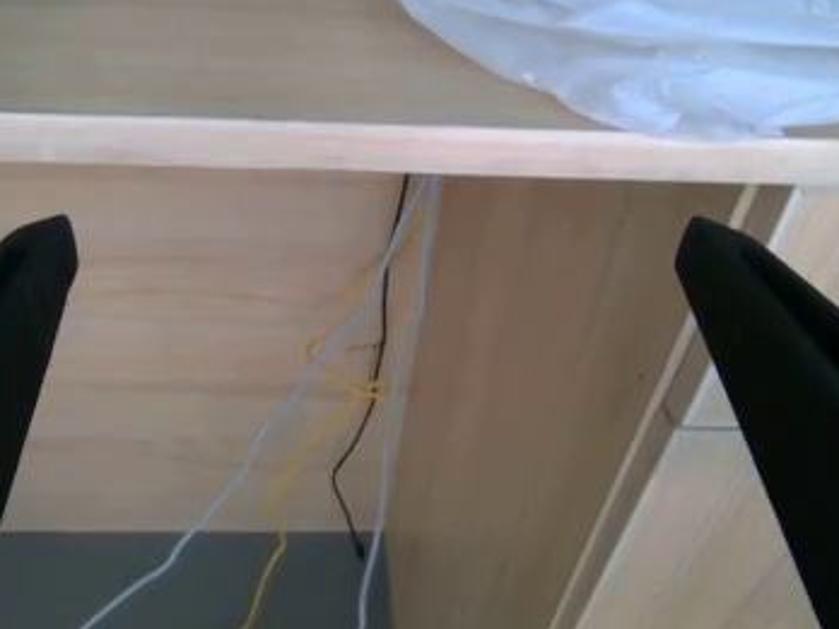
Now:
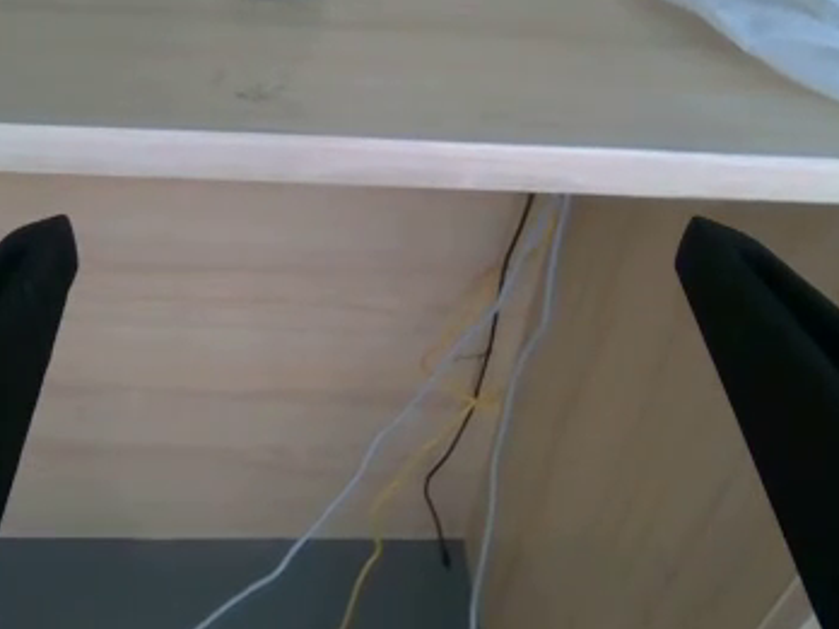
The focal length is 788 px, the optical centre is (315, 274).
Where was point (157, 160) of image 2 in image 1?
out of view
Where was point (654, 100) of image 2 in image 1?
[284, 69]
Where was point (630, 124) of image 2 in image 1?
[228, 93]
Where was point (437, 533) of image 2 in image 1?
[347, 525]
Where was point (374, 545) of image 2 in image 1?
[279, 538]
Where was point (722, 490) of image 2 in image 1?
[531, 480]
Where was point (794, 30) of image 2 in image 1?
out of view
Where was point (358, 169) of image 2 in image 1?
out of view
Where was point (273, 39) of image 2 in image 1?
out of view
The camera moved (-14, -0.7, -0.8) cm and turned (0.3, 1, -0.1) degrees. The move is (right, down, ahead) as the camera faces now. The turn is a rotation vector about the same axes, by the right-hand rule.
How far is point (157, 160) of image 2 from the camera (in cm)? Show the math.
In image 1: out of view, so can't triangulate
Depth by eye ~ 23.7 cm
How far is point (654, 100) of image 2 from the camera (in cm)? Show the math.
In image 1: (284, 69)
Lens distortion: small
Without the rotation = (284, 69) rotated by (-0.3, -1, 0.1) degrees = (271, 73)
Parallax in x = 271 - 654 = -383 px
Pixels from centre = 271 - 315 = -44 px
Depth = (focal length * move right - pixels from centre * move ahead) / parallax = (788 * (-14) - (-44) * (-0.8)) / (-383) = (-11032 - 35.2) / (-383) = -11067.2 / (-383) = 28.9 cm
